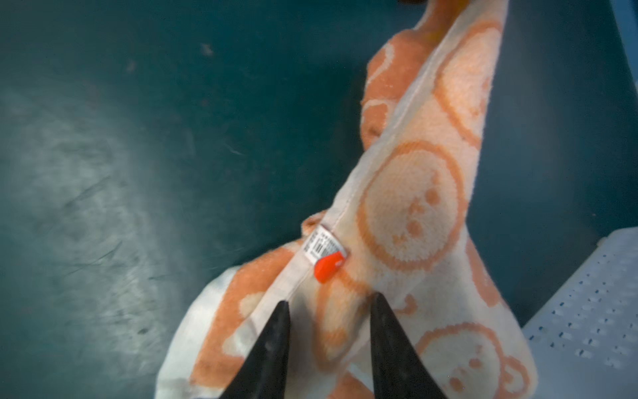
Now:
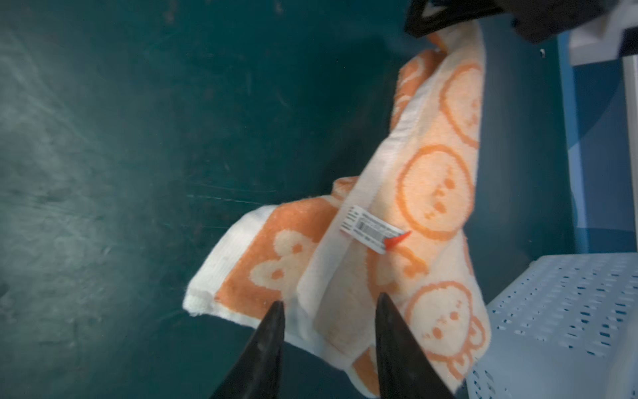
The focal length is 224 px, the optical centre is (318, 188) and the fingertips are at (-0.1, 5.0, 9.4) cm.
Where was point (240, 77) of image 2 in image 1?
[180, 140]
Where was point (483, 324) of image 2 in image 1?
[524, 361]
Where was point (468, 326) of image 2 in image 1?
[498, 371]
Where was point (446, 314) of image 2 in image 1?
[463, 362]
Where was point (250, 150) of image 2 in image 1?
[206, 213]
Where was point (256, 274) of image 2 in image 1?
[229, 346]
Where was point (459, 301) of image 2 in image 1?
[478, 346]
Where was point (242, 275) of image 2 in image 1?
[213, 352]
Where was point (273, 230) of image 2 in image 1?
[234, 300]
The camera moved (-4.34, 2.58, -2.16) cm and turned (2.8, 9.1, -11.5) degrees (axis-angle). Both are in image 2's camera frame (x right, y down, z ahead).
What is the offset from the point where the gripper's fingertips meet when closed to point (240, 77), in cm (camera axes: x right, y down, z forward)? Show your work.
Match in image 1: (180, 140)
Lens distortion: small
Without the rotation = (180, 140) rotated by (-2.8, -9.1, 11.5) degrees = (141, 113)
Disparity in x = 141 − 240 = -99 px
Pixels from centre = 141 − 318 = -177 px
Depth = (focal length × move right − pixels from centre × move ahead) / disparity = (224 × (-4.34) − (-177) × (-2.16)) / (-99) = (-972.16 − 382.32) / (-99) = -1354.48 / (-99) = 13.7 cm
Right of the camera ≈ -4.8 cm
Down from the camera ≈ -6.3 cm
From the fingertips = (right, down, depth) − fingertips = (-4.8, -6.3, 13.7) − (-0.1, 5.0, 9.4) = (-4.7, -11.3, 4.3) cm
If I closed now, would that point be between the fingertips? no
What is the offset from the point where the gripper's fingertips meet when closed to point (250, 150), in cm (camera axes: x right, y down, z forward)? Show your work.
Match in image 1: (206, 213)
Lens distortion: small
Without the rotation = (206, 213) rotated by (-2.8, -9.1, 11.5) degrees = (152, 198)
Disparity in x = 152 − 250 = -98 px
Pixels from centre = 152 − 318 = -166 px
Depth = (focal length × move right − pixels from centre × move ahead) / disparity = (224 × (-4.34) − (-166) × (-2.16)) / (-98) = (-972.16 − 358.56) / (-98) = -1330.72 / (-98) = 13.6 cm
Right of the camera ≈ -4.2 cm
Down from the camera ≈ -2.1 cm
From the fingertips = (right, down, depth) − fingertips = (-4.2, -2.1, 13.6) − (-0.1, 5.0, 9.4) = (-4.1, -7.1, 4.2) cm
If I closed now, would that point be between the fingertips? no
